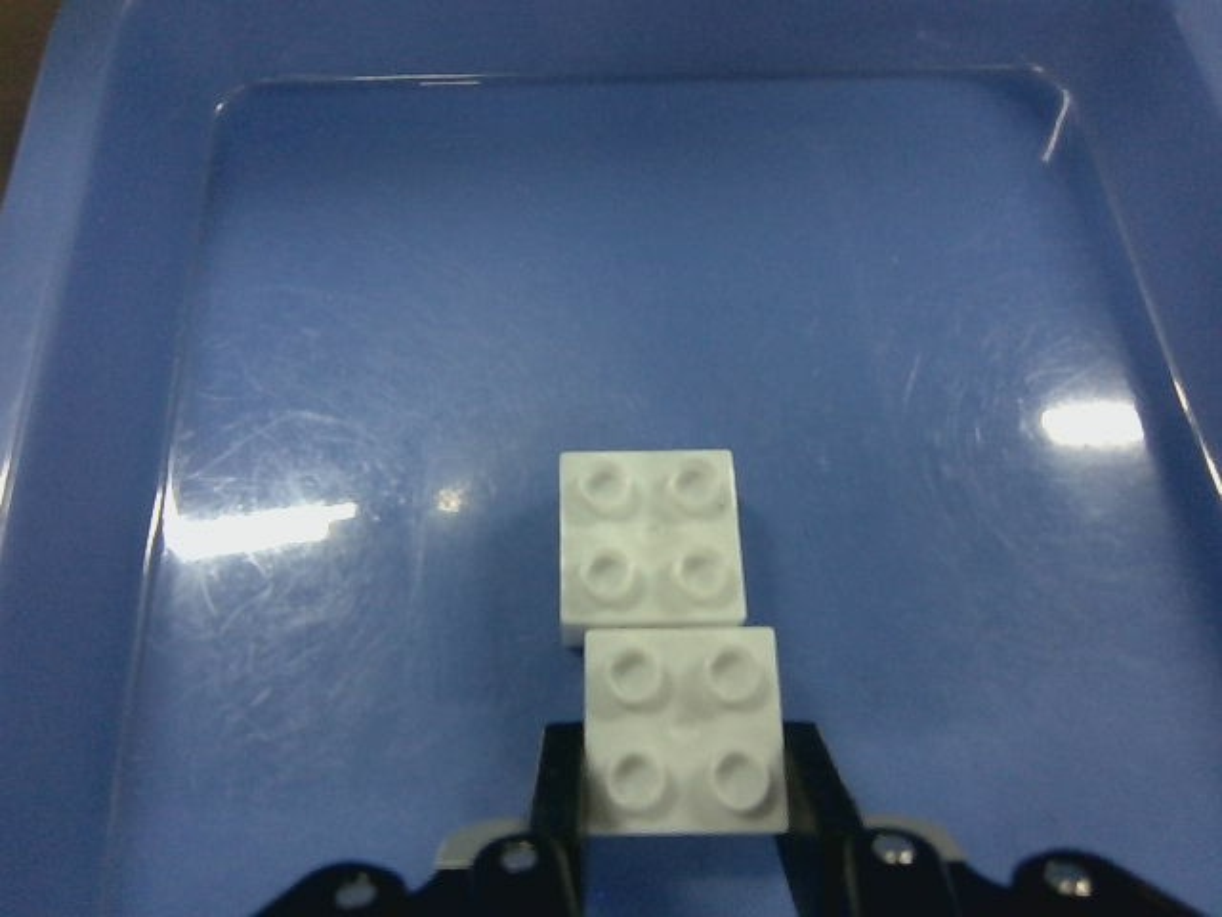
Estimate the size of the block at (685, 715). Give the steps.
Real size ≈ 3.1 cm
Endpoints: (684, 630), (687, 834)
Apparent size = √((687 - 684)² + (834 - 630)²) = 204 px
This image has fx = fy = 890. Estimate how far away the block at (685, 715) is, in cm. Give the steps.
Distance from the camera = focal length · real size / apparent size = 890 · 3.1 / 204 = 13.5 cm
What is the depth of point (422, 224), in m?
0.21
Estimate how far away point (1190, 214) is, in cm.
19.8
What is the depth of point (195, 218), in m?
0.20
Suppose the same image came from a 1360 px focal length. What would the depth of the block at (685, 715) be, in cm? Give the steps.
Distance from the camera = focal length · real size / apparent size = 1360 · 3.1 / 204 = 20.7 cm
